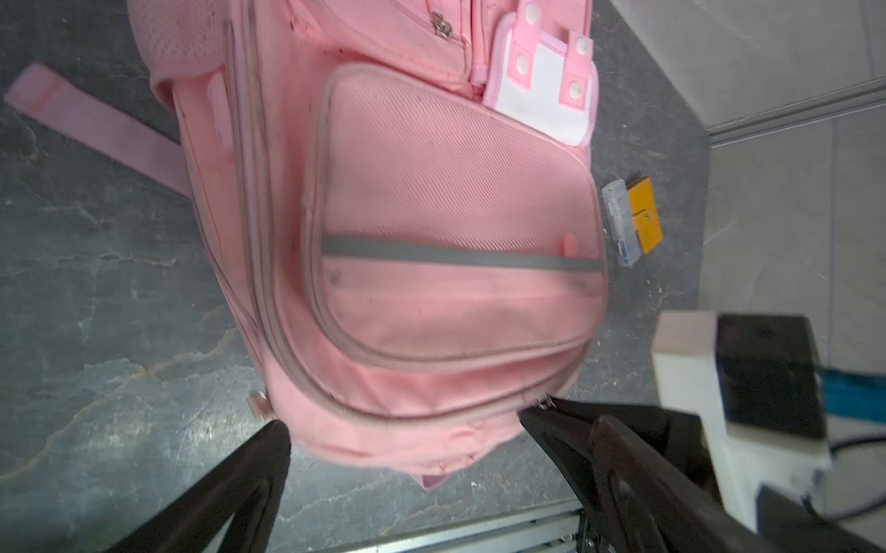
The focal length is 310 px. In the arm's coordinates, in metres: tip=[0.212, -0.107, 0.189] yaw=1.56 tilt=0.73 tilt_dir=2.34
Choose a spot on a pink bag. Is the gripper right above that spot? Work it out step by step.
Pink bag: pixel (398, 220)
Where the gripper would land: (373, 383)
Offset right in the image ≈ 0.013 m
Offset up in the image ≈ 0.072 m
Image right, in the arm's axes = (cos(yaw), sin(yaw)) = (cos(1.56), sin(1.56)) = (0.011, 1.000)
Image up, in the arm's axes = (-sin(yaw), cos(yaw)) = (-1.000, 0.011)
Move = offset right × image right + offset up × image up = 0.013 × (0.011, 1.000) + 0.072 × (-1.000, 0.011) = (-0.072, 0.014) m
New position = tip + move = (0.212, -0.107) + (-0.072, 0.014) = (0.140, -0.093) m
Distance to move = √((-0.072)² + 0.014²) = 0.073 m
Lined up (within 0.02 m)? 0.073 ≥ 0.02, so no
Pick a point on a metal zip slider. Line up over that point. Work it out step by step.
Metal zip slider: pixel (441, 26)
Where the gripper would land: (373, 383)
Offset right in the image ≈ 0.044 m
Offset up in the image ≈ 0.179 m
Image right, in the arm's axes = (cos(yaw), sin(yaw)) = (cos(1.56), sin(1.56)) = (0.011, 1.000)
Image up, in the arm's axes = (-sin(yaw), cos(yaw)) = (-1.000, 0.011)
Move = offset right × image right + offset up × image up = 0.044 × (0.011, 1.000) + 0.179 × (-1.000, 0.011) = (-0.179, 0.046) m
New position = tip + move = (0.212, -0.107) + (-0.179, 0.046) = (0.033, -0.061) m
Distance to move = √((-0.179)² + 0.046²) = 0.185 m
Lined up to begin with (within 0.02 m)? 0.185 ≥ 0.02, so no
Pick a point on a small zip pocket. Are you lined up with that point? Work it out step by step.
Small zip pocket: pixel (453, 250)
Where the gripper would land: (373, 383)
Offset right in the image ≈ 0.044 m
Offset up in the image ≈ 0.058 m
Image right, in the arm's axes = (cos(yaw), sin(yaw)) = (cos(1.56), sin(1.56)) = (0.011, 1.000)
Image up, in the arm's axes = (-sin(yaw), cos(yaw)) = (-1.000, 0.011)
Move = offset right × image right + offset up × image up = 0.044 × (0.011, 1.000) + 0.058 × (-1.000, 0.011) = (-0.058, 0.045) m
New position = tip + move = (0.212, -0.107) + (-0.058, 0.045) = (0.154, -0.062) m
Distance to move = √((-0.058)² + 0.045²) = 0.073 m
Lined up (within 0.02 m)? 0.073 ≥ 0.02, so no
